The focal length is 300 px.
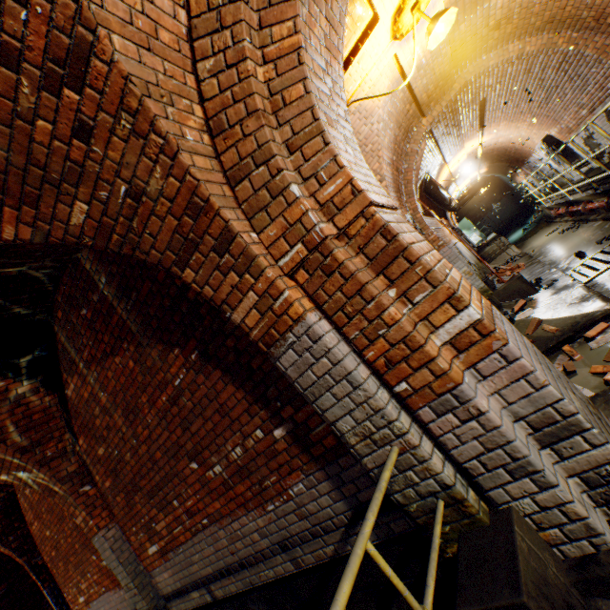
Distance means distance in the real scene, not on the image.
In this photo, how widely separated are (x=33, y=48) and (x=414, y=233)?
240 cm

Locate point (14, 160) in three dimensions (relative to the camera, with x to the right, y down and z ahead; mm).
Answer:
(-1784, -888, 1875)

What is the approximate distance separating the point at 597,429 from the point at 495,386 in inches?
19.1

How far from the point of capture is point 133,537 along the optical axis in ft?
14.3

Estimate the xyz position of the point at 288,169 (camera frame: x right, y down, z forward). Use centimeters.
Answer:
(-10, -85, 192)

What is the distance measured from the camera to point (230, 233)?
6.42 feet

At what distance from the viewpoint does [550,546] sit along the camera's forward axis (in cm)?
162

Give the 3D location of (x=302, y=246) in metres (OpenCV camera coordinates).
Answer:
(-0.01, -0.37, 1.90)

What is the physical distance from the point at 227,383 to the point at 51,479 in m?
3.91

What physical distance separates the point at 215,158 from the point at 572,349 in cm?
491

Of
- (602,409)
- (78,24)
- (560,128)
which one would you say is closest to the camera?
(78,24)

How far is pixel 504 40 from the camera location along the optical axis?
5918mm

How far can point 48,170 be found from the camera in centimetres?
193

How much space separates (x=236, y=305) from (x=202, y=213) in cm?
64

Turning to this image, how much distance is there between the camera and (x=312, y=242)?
6.13 feet

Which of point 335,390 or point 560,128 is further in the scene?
point 560,128

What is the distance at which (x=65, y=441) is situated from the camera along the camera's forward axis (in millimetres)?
4570

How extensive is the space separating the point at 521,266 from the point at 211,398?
10856 mm

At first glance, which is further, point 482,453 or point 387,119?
point 387,119

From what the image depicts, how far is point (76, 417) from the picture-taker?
4.39m

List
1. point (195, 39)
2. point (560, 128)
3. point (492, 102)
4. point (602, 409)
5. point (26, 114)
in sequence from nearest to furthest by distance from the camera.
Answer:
point (26, 114)
point (195, 39)
point (602, 409)
point (492, 102)
point (560, 128)

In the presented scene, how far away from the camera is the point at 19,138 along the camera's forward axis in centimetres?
180

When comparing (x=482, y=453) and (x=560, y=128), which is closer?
(x=482, y=453)
